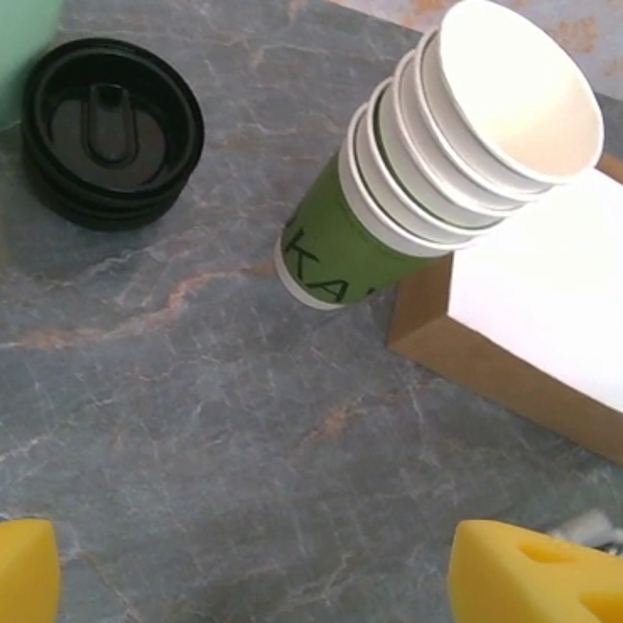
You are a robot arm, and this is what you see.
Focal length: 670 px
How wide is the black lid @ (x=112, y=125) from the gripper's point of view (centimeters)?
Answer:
8.7 centimeters wide.
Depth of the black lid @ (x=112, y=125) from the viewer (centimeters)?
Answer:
About 34.1 centimeters.
